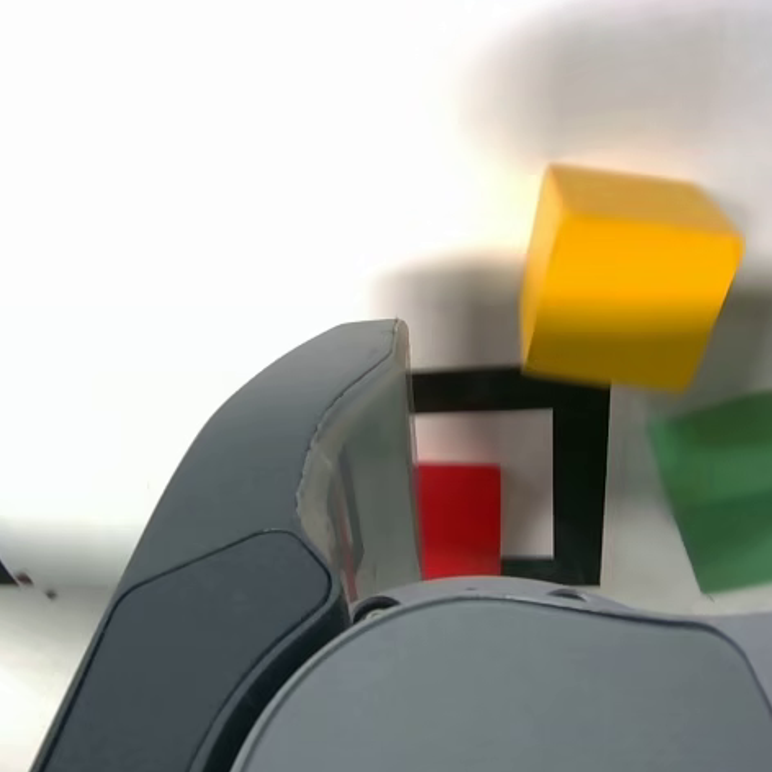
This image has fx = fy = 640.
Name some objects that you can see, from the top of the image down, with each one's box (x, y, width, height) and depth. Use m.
- yellow cube: [520, 165, 223, 226]; 0.138 m
- red cube: [417, 463, 83, 116]; 0.216 m

